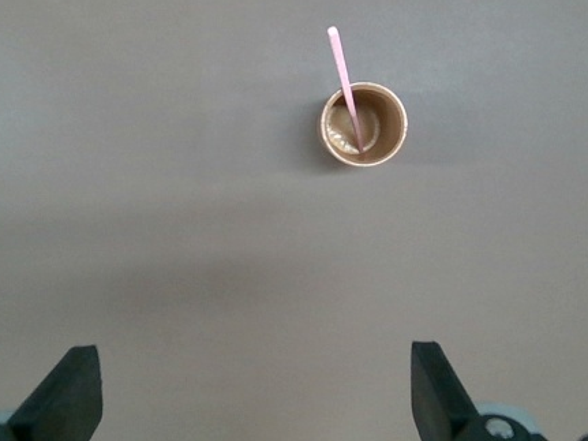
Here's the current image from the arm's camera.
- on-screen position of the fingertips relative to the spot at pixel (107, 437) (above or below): above
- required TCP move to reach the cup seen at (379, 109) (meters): right 0.112, up 0.066, forward 0.427
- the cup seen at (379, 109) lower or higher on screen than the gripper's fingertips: higher
